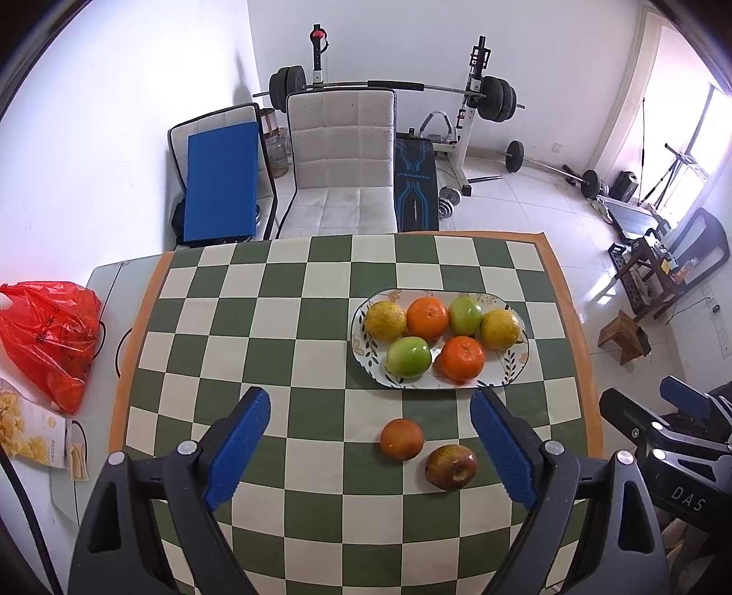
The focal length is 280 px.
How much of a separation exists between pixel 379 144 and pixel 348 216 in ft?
0.979

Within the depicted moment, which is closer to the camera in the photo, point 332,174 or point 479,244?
point 479,244

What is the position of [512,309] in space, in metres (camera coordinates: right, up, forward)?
(0.246, 0.002, 0.437)

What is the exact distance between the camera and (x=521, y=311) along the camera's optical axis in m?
0.434

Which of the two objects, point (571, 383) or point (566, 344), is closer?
point (571, 383)

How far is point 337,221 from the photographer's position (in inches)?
37.02

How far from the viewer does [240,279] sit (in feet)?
1.518

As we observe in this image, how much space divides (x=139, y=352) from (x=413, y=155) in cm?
171.7

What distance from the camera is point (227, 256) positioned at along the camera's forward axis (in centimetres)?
48.8

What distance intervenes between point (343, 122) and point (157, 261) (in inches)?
29.75

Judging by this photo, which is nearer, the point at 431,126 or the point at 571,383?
the point at 571,383

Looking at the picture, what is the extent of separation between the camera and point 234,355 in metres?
0.393

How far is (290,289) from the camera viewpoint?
0.451 meters

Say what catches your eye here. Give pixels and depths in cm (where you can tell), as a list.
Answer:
- barbell rack (476, 96): 125.5 cm
- blue-cushioned seat (220, 183): 80.6 cm
- white padded chair (341, 151): 91.9 cm
- tablecloth (293, 321): 42.3 cm
- pale table (99, 279)
- red plastic bag (51, 330)

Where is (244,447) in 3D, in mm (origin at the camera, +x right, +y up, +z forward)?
(-46, -51, 88)

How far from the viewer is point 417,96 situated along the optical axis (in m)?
1.530

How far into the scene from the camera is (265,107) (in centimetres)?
154.6

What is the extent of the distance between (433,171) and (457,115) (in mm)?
672
